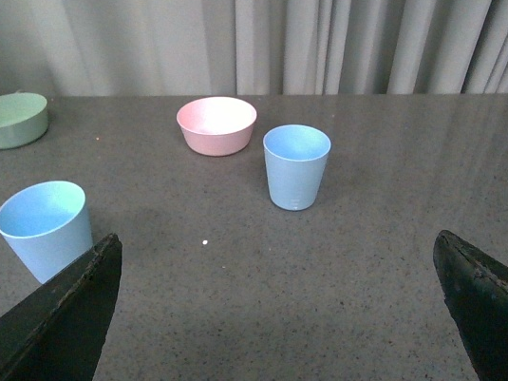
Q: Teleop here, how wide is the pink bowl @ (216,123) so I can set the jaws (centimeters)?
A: About 11.3 centimetres.
